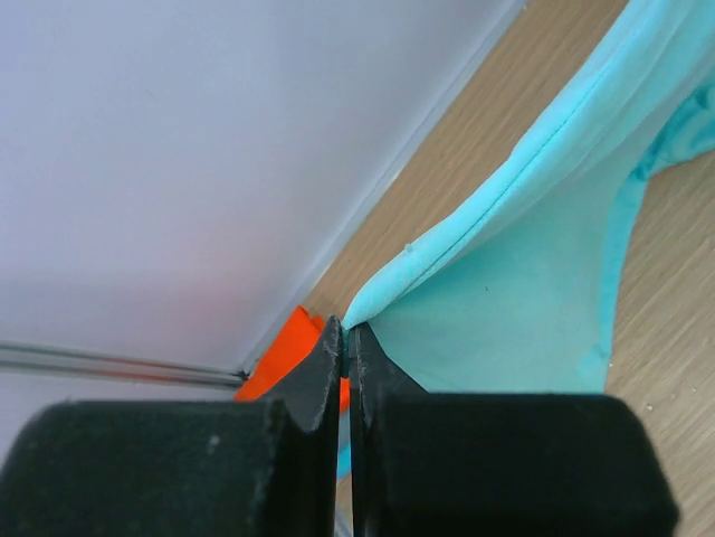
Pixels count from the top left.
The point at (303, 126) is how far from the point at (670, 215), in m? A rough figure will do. 0.48 m
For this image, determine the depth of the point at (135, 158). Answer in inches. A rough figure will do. 21 in
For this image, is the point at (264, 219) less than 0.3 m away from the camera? no
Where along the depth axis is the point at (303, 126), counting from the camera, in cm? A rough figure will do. 64 cm
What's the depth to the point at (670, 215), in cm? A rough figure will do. 50 cm
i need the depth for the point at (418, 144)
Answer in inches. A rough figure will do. 29 in
